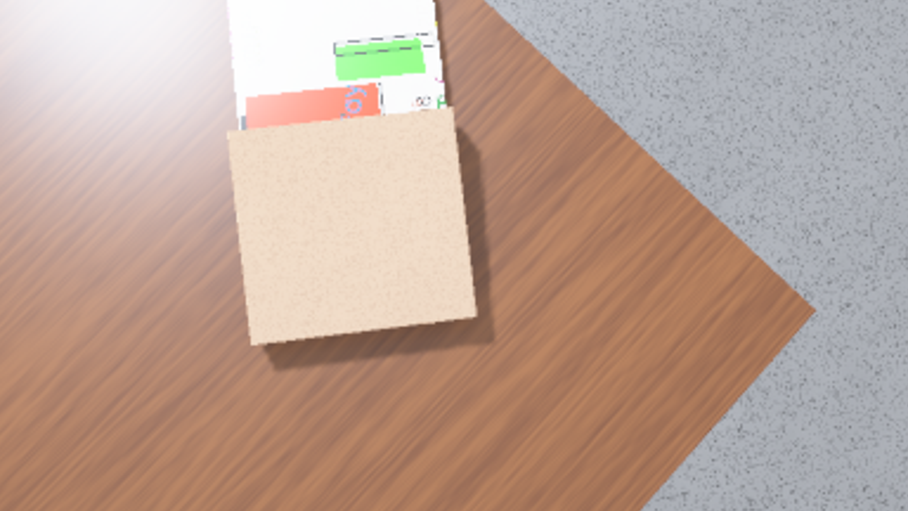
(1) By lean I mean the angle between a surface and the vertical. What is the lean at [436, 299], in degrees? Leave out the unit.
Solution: 82
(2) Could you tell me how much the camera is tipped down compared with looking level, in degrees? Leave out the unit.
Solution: 85
